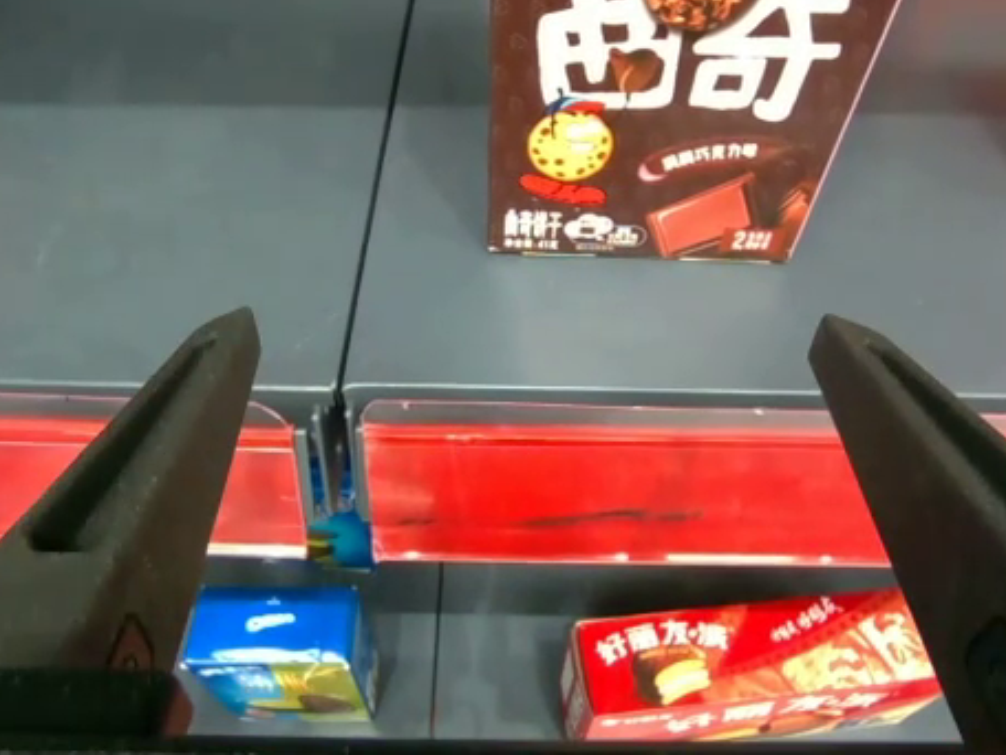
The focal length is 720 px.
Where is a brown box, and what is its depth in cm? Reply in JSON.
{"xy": [680, 67], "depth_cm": 20.0}
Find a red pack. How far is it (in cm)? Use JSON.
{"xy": [808, 665], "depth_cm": 48.0}
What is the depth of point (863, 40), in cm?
19.7
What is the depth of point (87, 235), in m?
0.25
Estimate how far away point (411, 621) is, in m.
0.61
